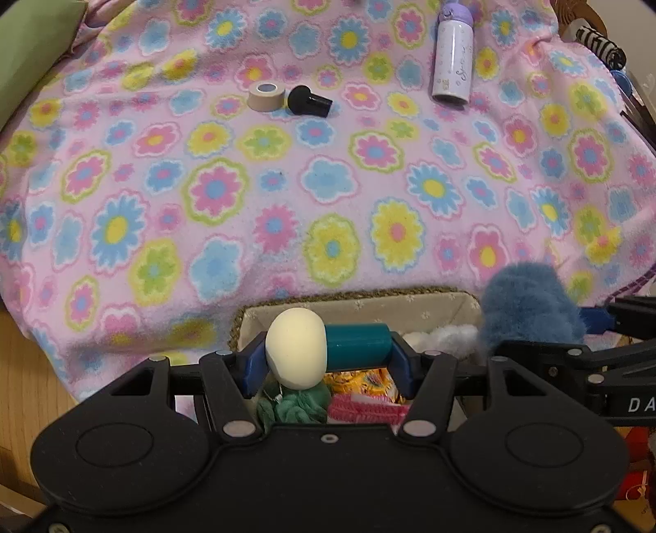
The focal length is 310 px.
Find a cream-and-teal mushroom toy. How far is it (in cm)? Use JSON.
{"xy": [324, 347], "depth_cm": 12.6}
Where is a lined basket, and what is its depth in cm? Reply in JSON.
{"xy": [361, 306], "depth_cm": 26.4}
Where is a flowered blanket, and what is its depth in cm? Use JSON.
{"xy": [328, 185], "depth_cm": 29.5}
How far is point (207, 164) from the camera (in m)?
0.289
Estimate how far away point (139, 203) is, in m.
0.252
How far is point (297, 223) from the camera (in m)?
0.261
